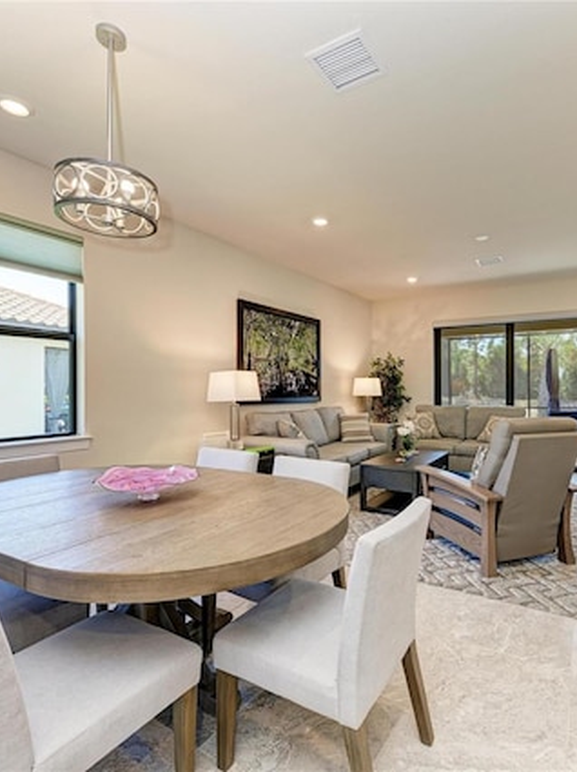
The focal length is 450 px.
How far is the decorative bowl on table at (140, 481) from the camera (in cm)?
179.2
